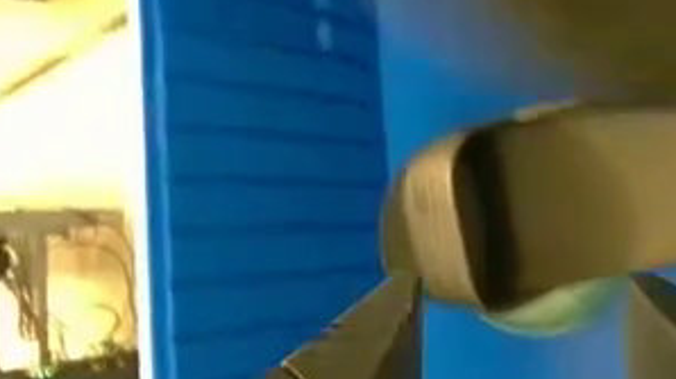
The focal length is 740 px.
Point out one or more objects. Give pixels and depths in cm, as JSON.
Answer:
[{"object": "black slide", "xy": [593, 189], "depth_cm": 37.9}]

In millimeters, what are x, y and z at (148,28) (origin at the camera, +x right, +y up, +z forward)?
(-115, 101, 484)

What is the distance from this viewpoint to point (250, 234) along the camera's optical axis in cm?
50.2

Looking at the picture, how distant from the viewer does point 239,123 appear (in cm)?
50.9

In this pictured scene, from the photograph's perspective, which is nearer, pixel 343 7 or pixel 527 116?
pixel 527 116

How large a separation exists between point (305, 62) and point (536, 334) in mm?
254

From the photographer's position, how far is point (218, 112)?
1.644 ft

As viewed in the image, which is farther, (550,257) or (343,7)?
(343,7)

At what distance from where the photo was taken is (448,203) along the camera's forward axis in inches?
16.22

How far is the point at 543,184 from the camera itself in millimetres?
400

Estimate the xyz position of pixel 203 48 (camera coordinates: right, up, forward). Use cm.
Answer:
(-8.5, 9.2, 49.9)

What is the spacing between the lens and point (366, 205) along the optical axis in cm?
56.1

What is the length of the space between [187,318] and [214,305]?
19mm

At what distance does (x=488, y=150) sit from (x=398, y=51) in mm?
186

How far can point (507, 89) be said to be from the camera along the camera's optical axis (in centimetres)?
50.5

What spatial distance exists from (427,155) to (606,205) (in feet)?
0.357

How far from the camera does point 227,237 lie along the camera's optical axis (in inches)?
19.39
